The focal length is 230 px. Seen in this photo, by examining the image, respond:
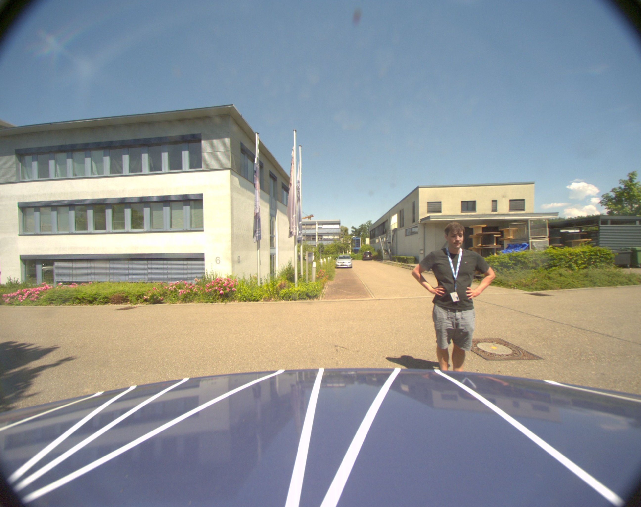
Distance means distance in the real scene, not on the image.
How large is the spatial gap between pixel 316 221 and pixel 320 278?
161 feet

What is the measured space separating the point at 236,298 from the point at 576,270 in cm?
1421

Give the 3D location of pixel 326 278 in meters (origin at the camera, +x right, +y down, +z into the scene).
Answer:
(0.25, 1.27, 12.49)

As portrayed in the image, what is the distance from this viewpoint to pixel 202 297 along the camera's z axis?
8483 millimetres

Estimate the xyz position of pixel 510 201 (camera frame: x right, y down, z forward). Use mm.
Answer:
(21479, -6205, 25562)

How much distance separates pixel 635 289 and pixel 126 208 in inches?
927

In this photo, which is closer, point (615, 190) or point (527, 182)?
point (615, 190)

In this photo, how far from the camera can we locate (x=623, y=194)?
20205 millimetres

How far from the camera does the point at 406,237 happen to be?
104 feet

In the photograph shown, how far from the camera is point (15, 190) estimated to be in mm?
13748

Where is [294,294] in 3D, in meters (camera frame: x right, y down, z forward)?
(-0.96, 1.35, 8.00)

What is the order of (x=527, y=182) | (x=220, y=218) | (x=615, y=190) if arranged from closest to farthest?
1. (x=220, y=218)
2. (x=615, y=190)
3. (x=527, y=182)

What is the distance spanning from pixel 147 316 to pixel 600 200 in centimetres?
3639

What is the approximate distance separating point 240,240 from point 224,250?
1.27 meters

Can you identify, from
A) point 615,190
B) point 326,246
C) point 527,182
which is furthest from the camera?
point 326,246

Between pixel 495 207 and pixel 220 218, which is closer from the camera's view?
pixel 220 218

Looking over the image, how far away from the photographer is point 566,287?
818cm

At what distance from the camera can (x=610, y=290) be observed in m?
8.16

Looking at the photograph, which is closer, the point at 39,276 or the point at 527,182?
the point at 39,276

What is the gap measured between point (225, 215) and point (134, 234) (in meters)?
5.64

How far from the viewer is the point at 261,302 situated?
26.8ft

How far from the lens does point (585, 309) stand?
19.9 feet

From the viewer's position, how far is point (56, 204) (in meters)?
13.4
